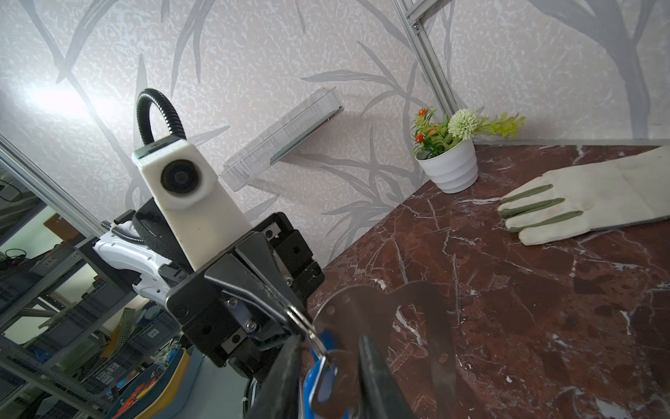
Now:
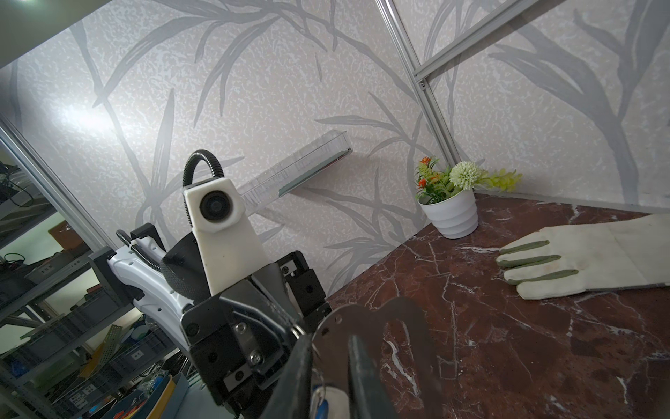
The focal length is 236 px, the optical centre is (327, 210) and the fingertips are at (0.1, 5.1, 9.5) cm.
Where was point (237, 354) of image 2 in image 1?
[232, 323]
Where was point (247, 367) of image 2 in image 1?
[243, 332]
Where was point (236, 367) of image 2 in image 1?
[231, 333]
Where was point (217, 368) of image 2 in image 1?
[213, 338]
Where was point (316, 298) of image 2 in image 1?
[304, 258]
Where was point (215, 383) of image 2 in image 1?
[214, 350]
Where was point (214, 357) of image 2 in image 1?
[208, 329]
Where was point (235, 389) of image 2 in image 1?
[234, 351]
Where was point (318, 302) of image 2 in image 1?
[305, 261]
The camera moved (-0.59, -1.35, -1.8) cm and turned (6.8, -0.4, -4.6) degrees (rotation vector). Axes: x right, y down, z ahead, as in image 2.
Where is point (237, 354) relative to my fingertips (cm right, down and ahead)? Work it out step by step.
Match in image 1: (232, 323)
Lens distortion: small
With the camera's turn undone = (232, 323) rotated by (-6.8, 0.4, 4.6) degrees = (217, 351)
Parallax in x = 217 − 237 = -20 px
Pixels from centre = 217 − 327 = -110 px
Depth = (focal length × move right − pixels from centre × move ahead) / parallax = (236 × (-0.59) − (-110) × (-1.8)) / (-20) = (-139.24 − 198) / (-20) = -337.24 / (-20) = 16.9 cm
Right of the camera ≈ -6.4 cm
Down from the camera ≈ 9.6 cm
Offset = (right, down, depth) − fingertips = (-6.4, 9.6, 16.9) − (0.1, 5.1, 9.5) = (-6.5, 4.5, 7.4) cm
Between the fingers? no
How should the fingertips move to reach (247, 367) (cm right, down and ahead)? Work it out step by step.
Match in image 1: (243, 332)
Lens distortion: small
With the camera's turn undone = (243, 332) rotated by (-6.8, 0.4, 4.6) degrees = (228, 362)
Parallax in x = 228 − 247 = -19 px
Pixels from centre = 228 − 327 = -99 px
Depth = (focal length × move right − pixels from centre × move ahead) / parallax = (236 × (-0.59) − (-99) × (-1.8)) / (-19) = (-139.24 − 178.2) / (-19) = -317.44 / (-19) = 16.7 cm
Right of the camera ≈ -5.7 cm
Down from the camera ≈ 10.4 cm
Offset = (right, down, depth) − fingertips = (-5.7, 10.4, 16.7) − (0.1, 5.1, 9.5) = (-5.8, 5.3, 7.2) cm
Between the fingers? no
